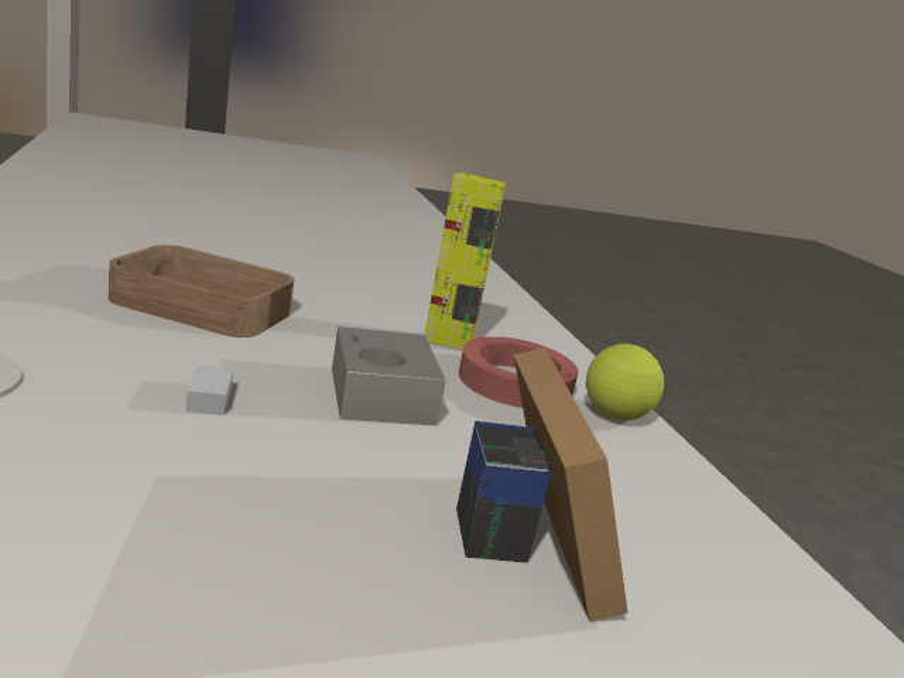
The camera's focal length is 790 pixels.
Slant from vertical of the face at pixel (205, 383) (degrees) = 90
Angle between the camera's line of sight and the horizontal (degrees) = 20
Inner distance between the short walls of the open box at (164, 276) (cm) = 14.2
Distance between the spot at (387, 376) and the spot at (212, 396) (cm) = 12.7
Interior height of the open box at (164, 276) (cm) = 3.0
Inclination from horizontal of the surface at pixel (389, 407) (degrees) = 90
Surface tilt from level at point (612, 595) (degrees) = 90
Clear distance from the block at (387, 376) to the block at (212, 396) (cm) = 8.1
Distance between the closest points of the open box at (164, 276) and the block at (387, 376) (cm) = 8.8
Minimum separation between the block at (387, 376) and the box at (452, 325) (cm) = 8.7
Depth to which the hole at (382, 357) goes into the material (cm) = 0.9
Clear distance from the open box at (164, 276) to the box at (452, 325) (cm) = 13.5
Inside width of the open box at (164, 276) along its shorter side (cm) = 9.3
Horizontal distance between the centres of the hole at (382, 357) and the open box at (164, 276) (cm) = 23.8
